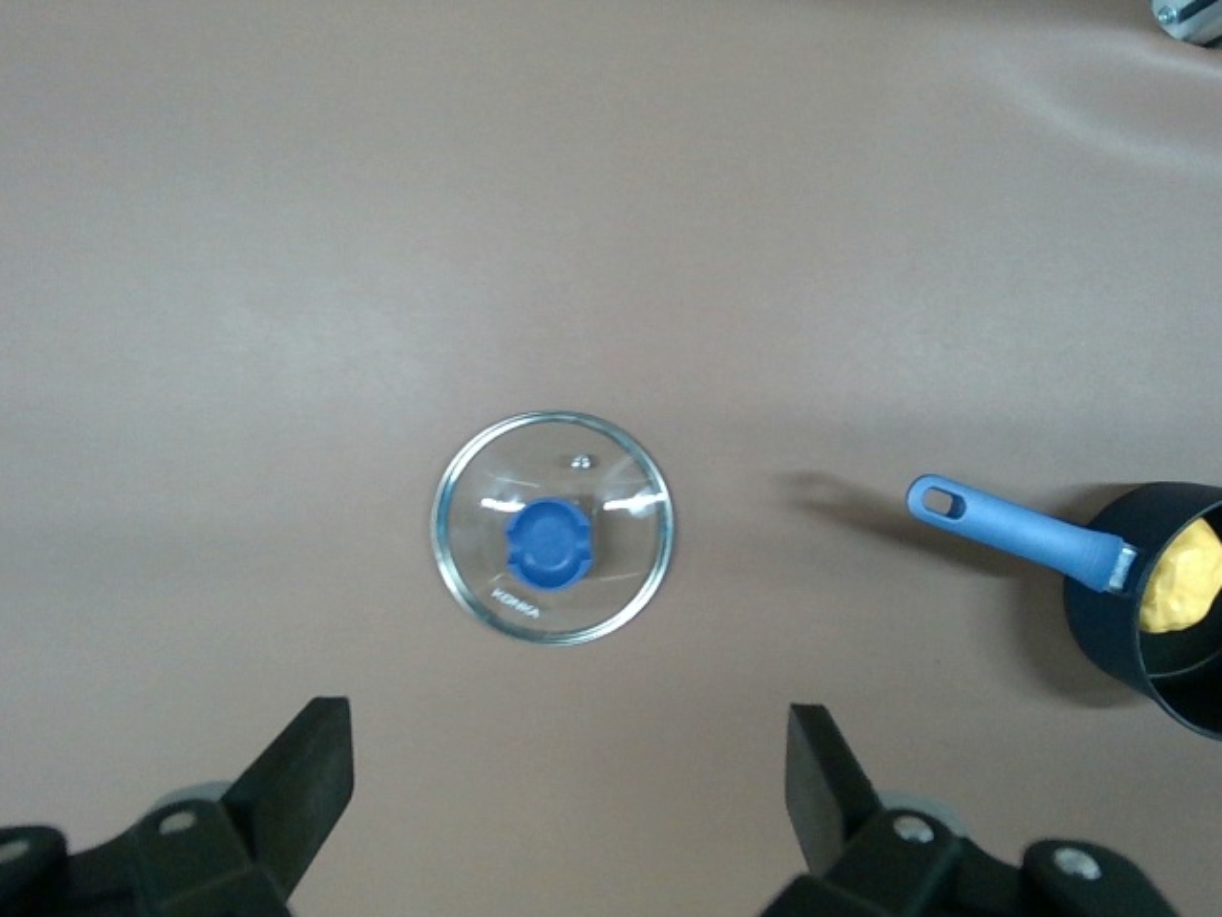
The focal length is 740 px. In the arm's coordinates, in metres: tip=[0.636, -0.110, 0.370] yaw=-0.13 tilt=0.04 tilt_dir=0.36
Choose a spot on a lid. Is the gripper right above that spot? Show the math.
Lid: pixel (552, 528)
Going straight down, the gripper lands at: (584, 528)
Offset right in the picture ≈ -0.021 m
Offset up in the picture ≈ 0.000 m
Picture right, in the arm's axes = (cos(yaw), sin(yaw)) = (cos(-0.13), sin(-0.13)) = (0.992, -0.130)
Picture up, in the arm's axes = (-sin(yaw), cos(yaw)) = (0.130, 0.992)
Move = offset right × picture right + offset up × picture up = -0.021 × (0.992, -0.130) + 0.000 × (0.130, 0.992) = (-0.021, 0.003) m
New position = tip + move = (0.636, -0.110) + (-0.021, 0.003) = (0.615, -0.107) m
Length of the move = √((-0.021)² + 0.003²) = 0.021 m
Lined up (within 0.02 m)? 0.021 ≥ 0.02, so no
